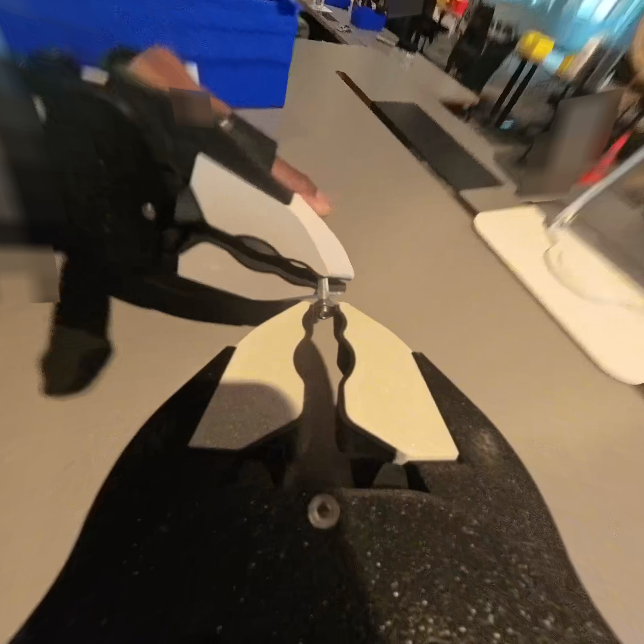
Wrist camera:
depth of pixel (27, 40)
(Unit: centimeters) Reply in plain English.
Pixel (27, 40) sits 24 centimeters from the camera.
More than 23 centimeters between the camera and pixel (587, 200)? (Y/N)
Y
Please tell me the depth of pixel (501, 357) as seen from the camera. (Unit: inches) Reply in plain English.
Pixel (501, 357) has a depth from the camera of 9 inches.
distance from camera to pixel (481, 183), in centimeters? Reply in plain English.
Pixel (481, 183) lies at roughly 38 centimeters from the camera.
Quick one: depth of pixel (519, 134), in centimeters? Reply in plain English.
The camera is separated from pixel (519, 134) by 372 centimeters.
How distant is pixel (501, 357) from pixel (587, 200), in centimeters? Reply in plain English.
A string stretched from pixel (587, 200) to pixel (501, 357) would measure 24 centimeters.
